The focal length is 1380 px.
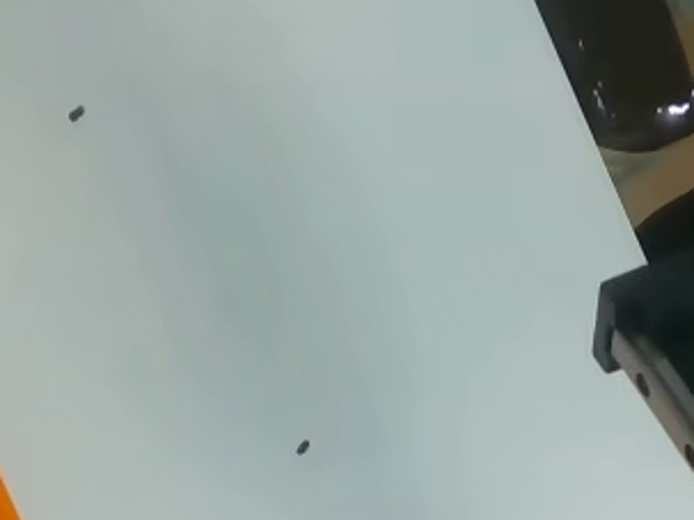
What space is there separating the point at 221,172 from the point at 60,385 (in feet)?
0.296

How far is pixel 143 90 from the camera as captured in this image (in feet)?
1.273

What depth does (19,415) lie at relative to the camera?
1.056ft

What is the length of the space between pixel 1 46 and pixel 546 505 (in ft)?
0.717

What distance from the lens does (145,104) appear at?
0.387m

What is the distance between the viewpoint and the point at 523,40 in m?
0.536

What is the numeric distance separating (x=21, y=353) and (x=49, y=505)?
0.119ft

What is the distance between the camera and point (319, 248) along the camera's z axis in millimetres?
415

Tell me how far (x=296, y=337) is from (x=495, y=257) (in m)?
0.107

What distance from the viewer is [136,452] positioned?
0.341 meters

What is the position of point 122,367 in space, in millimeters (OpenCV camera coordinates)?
(-56, 27, 347)

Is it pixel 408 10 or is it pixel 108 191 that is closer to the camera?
pixel 108 191

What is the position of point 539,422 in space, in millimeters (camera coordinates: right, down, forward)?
(64, 54, 458)

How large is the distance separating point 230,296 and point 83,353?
54 mm

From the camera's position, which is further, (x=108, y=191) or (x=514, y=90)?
(x=514, y=90)

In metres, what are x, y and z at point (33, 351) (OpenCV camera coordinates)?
(-0.074, 0.022, 0.331)

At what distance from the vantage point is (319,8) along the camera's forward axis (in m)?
0.456

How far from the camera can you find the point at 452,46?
501 millimetres

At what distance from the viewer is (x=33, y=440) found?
12.67 inches

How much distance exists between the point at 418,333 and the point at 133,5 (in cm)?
12.8
